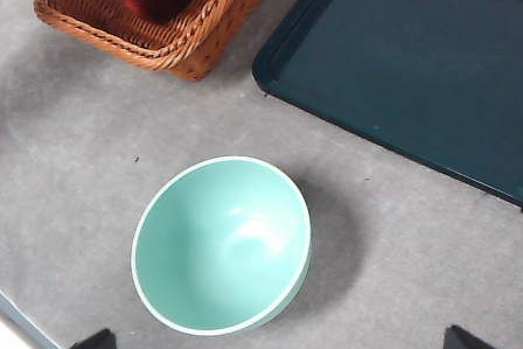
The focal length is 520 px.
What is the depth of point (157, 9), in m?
0.473
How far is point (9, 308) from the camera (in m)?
0.427
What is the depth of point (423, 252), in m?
0.347
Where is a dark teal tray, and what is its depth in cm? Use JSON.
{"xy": [500, 82], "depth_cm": 37.5}
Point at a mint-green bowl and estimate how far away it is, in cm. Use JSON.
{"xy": [220, 255], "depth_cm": 38.5}
